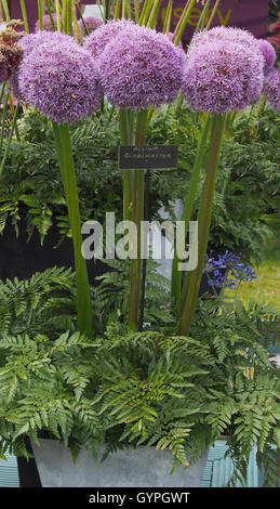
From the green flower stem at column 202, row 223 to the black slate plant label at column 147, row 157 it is 0.20 m.
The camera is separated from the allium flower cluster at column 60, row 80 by 1.62 m.
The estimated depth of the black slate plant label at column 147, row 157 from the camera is 1.74 m.
